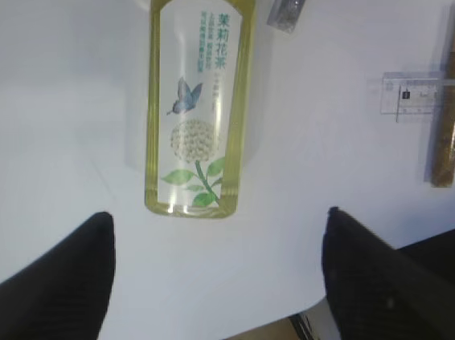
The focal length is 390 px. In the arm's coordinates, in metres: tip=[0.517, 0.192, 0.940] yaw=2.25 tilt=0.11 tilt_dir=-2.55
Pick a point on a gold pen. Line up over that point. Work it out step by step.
Gold pen: at (449, 99)
Spot straight below the gripper: (215, 142)
Error right in the picture ≈ 0.162 m
Error up in the picture ≈ 0.016 m
Picture right, in the arm's axes = (cos(yaw), sin(yaw)) = (cos(2.25), sin(2.25)) = (-0.628, 0.778)
Picture up, in the arm's axes = (-sin(yaw), cos(yaw)) = (-0.778, -0.628)
Move = error right × picture right + error up × picture up = 0.162 × (-0.628, 0.778) + 0.016 × (-0.778, -0.628) = (-0.114, 0.116) m
Goal = tip + move = (0.517, 0.192) + (-0.114, 0.116) = (0.403, 0.308) m
Length of the move = √((-0.114)² + 0.116²) = 0.163 m
Lined up already (within 0.02 m)? 0.163 ≥ 0.02, so no
